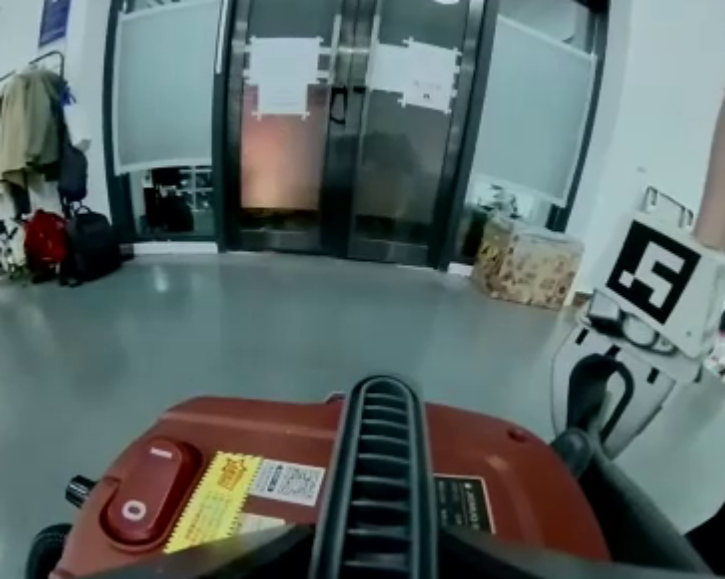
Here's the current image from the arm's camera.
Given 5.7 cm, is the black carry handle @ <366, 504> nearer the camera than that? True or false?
False
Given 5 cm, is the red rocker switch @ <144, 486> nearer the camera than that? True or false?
False
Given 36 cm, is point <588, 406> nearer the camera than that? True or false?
True
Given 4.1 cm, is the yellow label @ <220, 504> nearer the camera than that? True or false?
False
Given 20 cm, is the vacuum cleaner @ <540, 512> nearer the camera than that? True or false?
True
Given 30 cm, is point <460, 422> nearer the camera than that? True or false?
True
